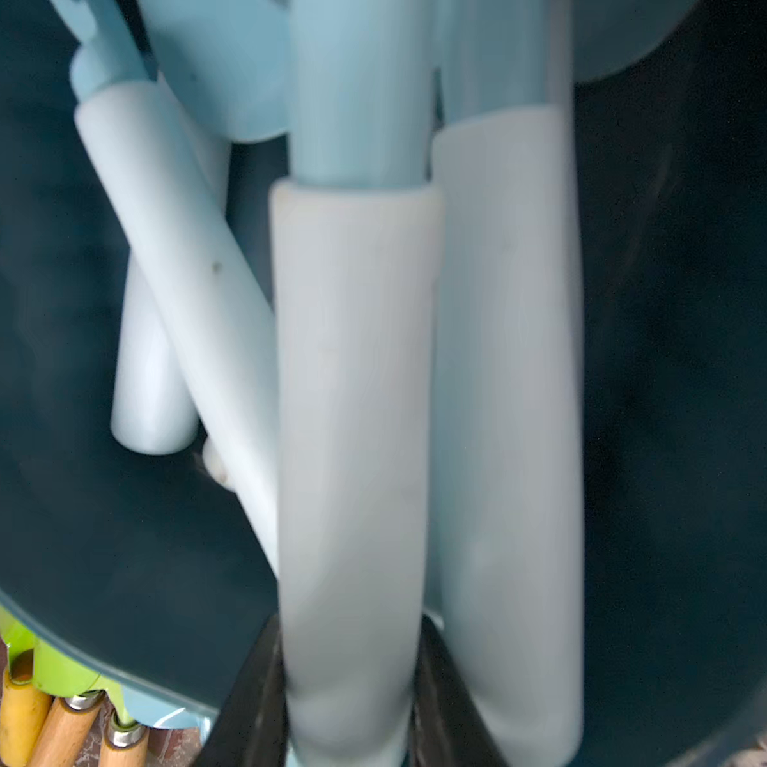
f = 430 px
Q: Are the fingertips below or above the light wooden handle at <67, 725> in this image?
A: above
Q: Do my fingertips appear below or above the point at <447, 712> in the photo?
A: above
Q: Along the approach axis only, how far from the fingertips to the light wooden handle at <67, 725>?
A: 6.2 cm
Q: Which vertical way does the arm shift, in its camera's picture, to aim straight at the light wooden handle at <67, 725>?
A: down
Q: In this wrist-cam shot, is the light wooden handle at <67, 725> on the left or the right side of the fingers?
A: left
